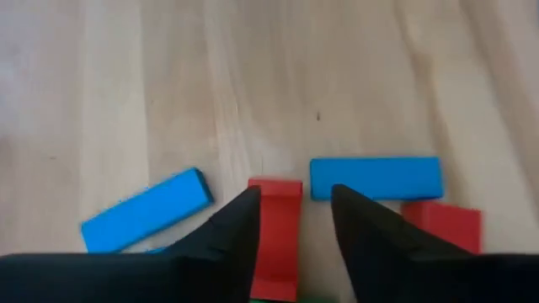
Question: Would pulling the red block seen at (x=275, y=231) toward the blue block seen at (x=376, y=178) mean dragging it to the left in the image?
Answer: No.

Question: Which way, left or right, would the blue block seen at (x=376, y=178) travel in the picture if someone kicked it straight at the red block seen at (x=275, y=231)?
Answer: Left.

